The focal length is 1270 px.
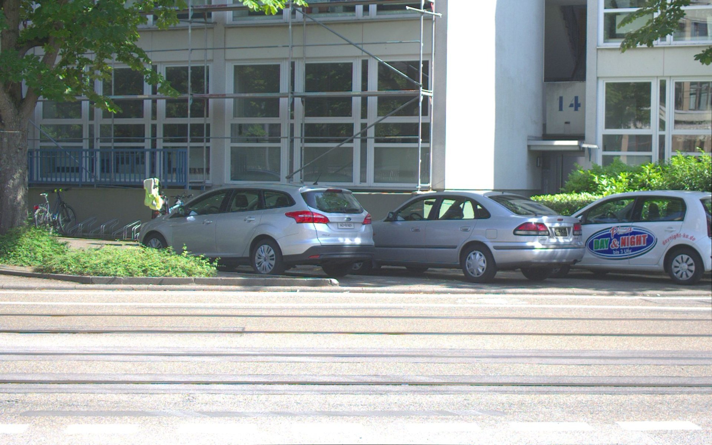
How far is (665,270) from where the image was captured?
19903 mm

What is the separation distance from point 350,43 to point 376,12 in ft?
9.45

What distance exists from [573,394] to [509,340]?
3.09 m

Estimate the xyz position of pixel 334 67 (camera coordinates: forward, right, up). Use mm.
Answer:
(31553, -482, 3717)

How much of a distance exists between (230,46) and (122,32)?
9724 mm

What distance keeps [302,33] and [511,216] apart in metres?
11.0

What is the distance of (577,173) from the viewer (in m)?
34.6

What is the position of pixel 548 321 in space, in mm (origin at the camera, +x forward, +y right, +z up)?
(14191, 2173, -1146)

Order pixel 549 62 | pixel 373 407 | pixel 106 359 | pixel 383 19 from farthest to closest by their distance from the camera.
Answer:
pixel 549 62 → pixel 383 19 → pixel 106 359 → pixel 373 407

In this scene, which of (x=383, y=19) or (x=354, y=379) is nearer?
(x=354, y=379)

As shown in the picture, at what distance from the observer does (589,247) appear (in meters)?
19.8

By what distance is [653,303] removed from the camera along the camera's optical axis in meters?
17.1

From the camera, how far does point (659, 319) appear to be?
14252 millimetres

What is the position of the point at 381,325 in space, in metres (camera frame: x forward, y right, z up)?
(13.51, 0.30, -1.13)

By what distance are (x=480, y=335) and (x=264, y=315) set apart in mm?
2680

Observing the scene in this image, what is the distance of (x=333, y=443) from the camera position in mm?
7738

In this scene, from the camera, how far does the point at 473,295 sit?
58.8ft

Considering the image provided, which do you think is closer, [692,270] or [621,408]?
[621,408]

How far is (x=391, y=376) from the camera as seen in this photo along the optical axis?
400 inches

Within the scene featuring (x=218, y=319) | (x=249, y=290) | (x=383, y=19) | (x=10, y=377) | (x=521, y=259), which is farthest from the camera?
(x=383, y=19)

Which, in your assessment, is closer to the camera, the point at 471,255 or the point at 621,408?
the point at 621,408

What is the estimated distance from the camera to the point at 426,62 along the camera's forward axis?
27927 millimetres

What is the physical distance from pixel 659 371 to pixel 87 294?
8924mm
